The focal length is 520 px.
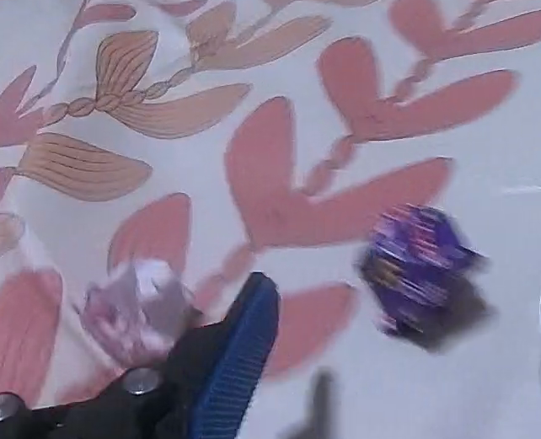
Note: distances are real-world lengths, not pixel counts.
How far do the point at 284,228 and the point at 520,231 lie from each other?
0.092 meters

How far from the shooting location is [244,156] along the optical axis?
0.239 metres

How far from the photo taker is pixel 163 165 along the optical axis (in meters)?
0.248

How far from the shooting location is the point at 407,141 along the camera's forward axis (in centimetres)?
22.2

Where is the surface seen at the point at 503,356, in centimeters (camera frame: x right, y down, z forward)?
(6.8, 4.3, 14.2)

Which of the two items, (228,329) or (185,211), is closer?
(228,329)

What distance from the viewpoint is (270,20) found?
31.2 centimetres

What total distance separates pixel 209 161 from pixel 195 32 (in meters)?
0.127

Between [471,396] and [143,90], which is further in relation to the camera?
[143,90]

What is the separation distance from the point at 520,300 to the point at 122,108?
227 mm

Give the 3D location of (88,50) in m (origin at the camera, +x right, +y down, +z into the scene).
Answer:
(-0.134, -0.111, 0.339)

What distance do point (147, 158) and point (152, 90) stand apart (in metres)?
0.057

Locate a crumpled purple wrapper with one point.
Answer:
[414,276]

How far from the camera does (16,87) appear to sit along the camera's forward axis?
0.344 m

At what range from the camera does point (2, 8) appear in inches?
19.02

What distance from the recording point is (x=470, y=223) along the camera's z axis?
0.591ft

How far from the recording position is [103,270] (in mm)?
210

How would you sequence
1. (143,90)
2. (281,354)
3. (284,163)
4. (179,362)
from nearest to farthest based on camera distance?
(179,362)
(281,354)
(284,163)
(143,90)

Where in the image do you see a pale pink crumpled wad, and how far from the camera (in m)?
(136, 315), 0.189 m
